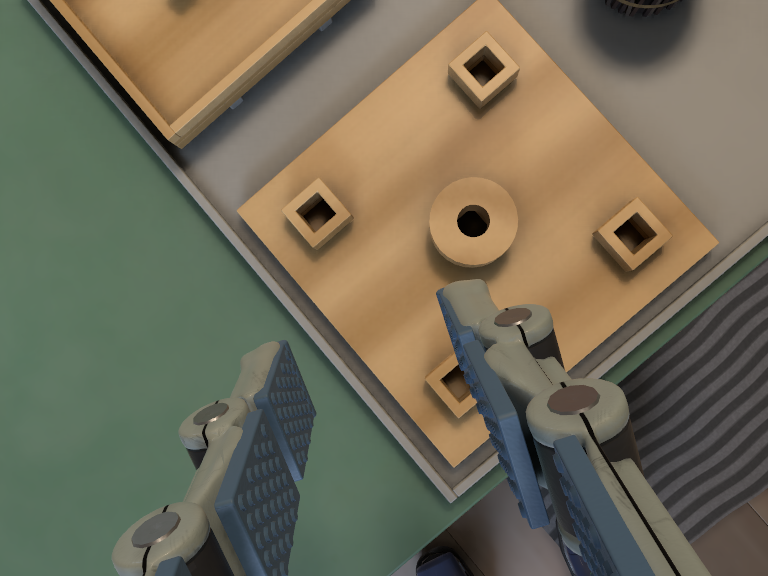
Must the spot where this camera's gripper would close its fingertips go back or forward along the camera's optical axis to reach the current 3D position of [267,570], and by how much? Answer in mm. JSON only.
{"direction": "back", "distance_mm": 46}

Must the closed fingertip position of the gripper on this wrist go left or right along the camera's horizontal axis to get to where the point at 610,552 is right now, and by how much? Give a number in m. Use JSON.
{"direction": "right", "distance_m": 0.028}

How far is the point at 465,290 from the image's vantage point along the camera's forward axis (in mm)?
173

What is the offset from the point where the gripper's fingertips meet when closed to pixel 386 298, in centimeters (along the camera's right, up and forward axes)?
(0.3, 1.9, 16.0)

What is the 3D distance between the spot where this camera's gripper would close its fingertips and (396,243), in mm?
167

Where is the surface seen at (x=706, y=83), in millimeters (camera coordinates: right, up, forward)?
(157, 99, 331)

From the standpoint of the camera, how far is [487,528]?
1180 millimetres

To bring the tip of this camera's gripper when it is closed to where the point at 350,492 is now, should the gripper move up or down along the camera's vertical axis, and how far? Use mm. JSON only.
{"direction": "down", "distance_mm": 79}

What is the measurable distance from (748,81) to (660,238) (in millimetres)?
95

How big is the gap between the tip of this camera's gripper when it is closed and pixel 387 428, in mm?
169

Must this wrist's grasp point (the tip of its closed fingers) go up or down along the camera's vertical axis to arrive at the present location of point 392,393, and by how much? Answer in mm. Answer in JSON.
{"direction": "down", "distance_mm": 26}

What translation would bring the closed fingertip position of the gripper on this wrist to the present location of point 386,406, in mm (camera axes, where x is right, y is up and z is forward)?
(3, -34, 168)

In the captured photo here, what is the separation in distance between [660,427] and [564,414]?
3.812 feet

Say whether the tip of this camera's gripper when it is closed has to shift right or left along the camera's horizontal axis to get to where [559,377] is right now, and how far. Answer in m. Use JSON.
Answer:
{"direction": "right", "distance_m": 0.036}

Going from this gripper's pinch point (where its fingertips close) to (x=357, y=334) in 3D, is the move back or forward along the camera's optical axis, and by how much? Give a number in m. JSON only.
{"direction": "forward", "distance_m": 0.160}

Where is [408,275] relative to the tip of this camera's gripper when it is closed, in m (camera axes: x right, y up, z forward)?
(0.014, 0.030, 0.159)

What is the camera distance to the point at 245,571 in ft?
0.40

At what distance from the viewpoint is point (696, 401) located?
115.6 centimetres

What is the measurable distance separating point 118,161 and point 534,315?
28.5cm

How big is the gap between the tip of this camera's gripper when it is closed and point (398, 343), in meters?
0.16
